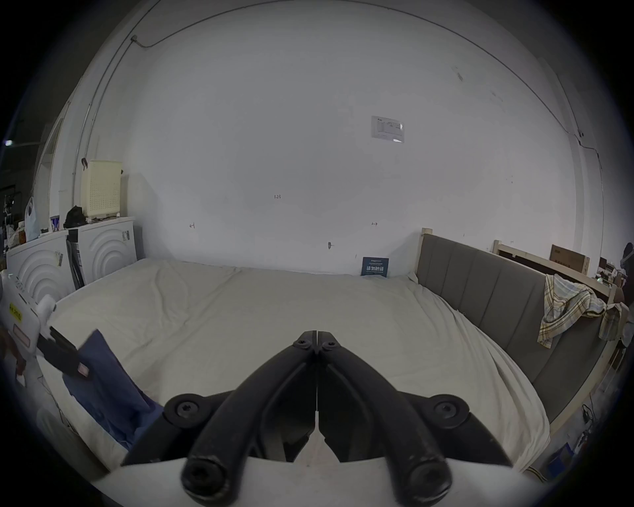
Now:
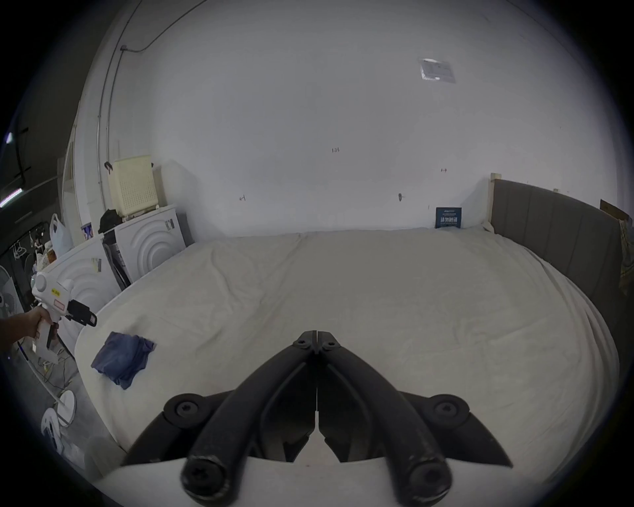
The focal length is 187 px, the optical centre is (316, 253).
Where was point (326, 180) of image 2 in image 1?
[265, 222]
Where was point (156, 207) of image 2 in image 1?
[116, 215]
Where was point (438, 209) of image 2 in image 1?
[365, 258]
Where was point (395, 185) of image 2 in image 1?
[326, 234]
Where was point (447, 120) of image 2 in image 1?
[386, 178]
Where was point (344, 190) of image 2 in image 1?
[279, 234]
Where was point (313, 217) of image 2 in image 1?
[250, 254]
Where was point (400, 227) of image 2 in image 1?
[326, 272]
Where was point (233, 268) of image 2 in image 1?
[170, 291]
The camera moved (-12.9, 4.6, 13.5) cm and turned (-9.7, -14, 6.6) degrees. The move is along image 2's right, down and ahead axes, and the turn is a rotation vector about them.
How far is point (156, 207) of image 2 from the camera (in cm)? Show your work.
Same point in image 1: (116, 215)
Lens distortion: too large to triangulate
Depth by eye ≈ 117.7 cm
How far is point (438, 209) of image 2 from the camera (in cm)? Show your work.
Same point in image 1: (365, 258)
Lens distortion: too large to triangulate
Depth by eye ≈ 92.6 cm
